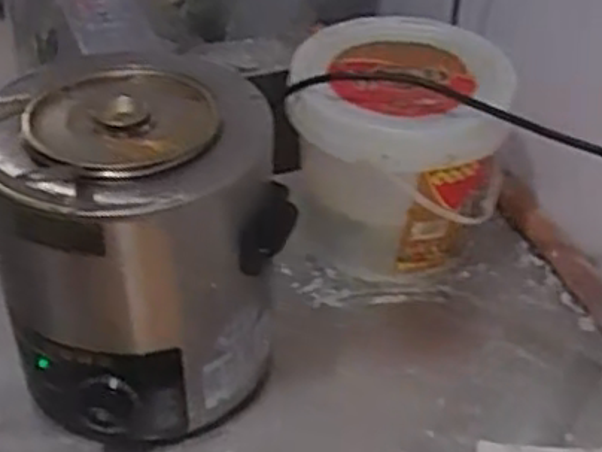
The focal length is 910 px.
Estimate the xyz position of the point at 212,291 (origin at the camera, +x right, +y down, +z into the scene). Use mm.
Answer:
(-71, 52, 730)

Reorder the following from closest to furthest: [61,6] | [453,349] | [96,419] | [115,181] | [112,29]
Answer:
1. [115,181]
2. [96,419]
3. [453,349]
4. [112,29]
5. [61,6]

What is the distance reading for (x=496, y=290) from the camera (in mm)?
977

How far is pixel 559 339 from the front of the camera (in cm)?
92.7

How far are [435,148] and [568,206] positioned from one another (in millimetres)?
169

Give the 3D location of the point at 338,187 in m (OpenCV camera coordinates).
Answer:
(0.038, -0.039, 0.910)

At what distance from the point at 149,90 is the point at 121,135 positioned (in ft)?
0.226

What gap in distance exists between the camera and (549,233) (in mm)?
1007

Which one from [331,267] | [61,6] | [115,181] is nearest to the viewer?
[115,181]

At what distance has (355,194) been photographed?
0.902 metres

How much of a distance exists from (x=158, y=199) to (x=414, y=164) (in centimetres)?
27.6

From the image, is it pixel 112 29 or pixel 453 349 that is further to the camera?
pixel 112 29

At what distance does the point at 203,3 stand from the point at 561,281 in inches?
30.98

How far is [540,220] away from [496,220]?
0.051 m

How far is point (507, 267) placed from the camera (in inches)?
39.23

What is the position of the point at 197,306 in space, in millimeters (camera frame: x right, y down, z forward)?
(-82, 64, 728)

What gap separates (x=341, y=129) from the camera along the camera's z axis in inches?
34.20

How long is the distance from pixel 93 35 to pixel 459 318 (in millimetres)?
660

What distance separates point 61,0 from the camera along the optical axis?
1.398 metres

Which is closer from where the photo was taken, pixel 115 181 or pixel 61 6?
pixel 115 181

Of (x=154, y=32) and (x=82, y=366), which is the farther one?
(x=154, y=32)

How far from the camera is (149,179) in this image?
0.682 metres

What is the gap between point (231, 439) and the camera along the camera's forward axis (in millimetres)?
811
